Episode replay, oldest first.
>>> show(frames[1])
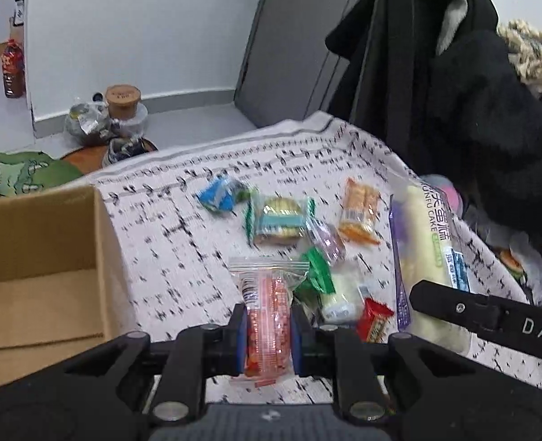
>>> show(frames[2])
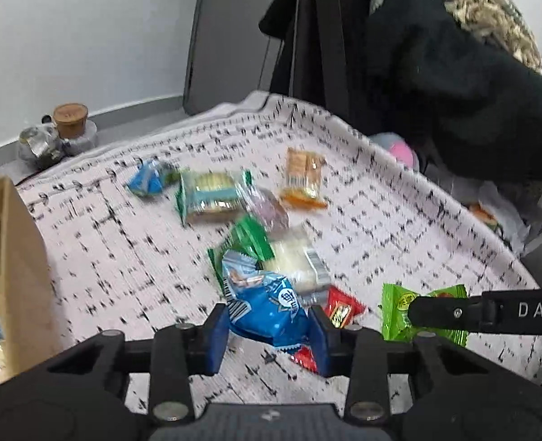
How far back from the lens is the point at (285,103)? 49.6 cm
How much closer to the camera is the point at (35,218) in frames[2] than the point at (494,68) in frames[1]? 10.4 cm
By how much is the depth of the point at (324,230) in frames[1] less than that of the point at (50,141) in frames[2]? 62.9 cm
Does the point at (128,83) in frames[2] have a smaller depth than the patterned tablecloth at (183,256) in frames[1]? nope
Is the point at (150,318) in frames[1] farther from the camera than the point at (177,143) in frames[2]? nope
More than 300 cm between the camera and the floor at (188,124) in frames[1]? nope
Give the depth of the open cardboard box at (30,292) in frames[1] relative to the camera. 24.0 cm
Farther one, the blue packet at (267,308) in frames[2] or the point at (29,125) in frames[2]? the point at (29,125) in frames[2]
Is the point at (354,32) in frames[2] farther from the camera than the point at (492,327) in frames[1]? yep
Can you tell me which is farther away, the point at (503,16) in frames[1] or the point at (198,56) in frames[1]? the point at (198,56) in frames[1]
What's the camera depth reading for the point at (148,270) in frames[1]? 30.0 cm
